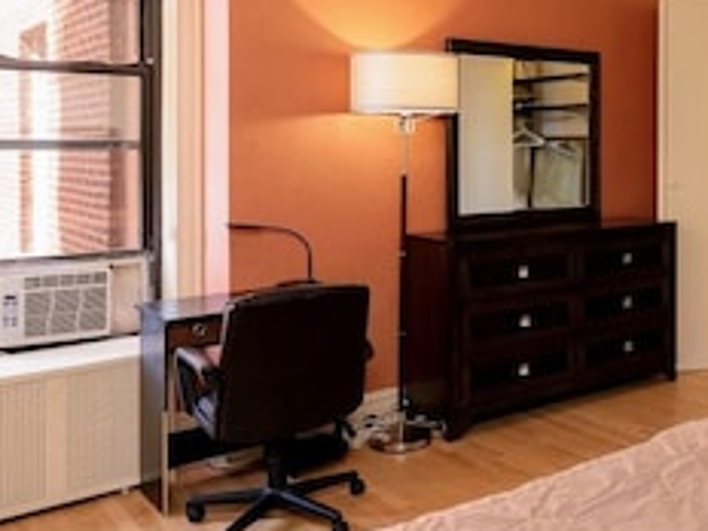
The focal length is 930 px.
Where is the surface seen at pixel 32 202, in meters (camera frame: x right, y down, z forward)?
(-1.18, -0.25, 3.95)

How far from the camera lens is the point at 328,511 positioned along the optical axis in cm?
316

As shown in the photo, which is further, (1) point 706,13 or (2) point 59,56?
(1) point 706,13

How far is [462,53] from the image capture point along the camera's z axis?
441 centimetres

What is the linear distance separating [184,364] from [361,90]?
1.34 metres

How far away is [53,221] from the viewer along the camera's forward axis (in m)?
4.01

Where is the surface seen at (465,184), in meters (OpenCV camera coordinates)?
(0.56, -0.39, 4.49)

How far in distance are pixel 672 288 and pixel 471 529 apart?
3.53m

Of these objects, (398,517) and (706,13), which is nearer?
(398,517)

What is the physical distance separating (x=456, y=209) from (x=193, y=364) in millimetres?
1726

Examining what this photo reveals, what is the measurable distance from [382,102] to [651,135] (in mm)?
2060

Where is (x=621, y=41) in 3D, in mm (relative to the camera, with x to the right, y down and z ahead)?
(1500, -1267, 4990)

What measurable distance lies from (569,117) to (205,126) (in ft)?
6.13

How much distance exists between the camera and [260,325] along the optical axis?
2.97 m

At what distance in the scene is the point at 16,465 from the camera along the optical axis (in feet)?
11.4

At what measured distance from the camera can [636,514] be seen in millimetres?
1445

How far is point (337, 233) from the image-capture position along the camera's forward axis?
420cm

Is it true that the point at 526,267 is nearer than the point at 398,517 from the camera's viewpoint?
No

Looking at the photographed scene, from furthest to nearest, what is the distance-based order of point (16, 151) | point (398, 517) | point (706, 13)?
point (706, 13), point (16, 151), point (398, 517)

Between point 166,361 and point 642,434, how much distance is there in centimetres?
198

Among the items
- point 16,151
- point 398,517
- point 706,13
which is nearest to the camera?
point 398,517

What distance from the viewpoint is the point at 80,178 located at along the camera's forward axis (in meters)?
4.05

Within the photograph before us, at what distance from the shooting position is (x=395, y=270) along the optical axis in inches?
171
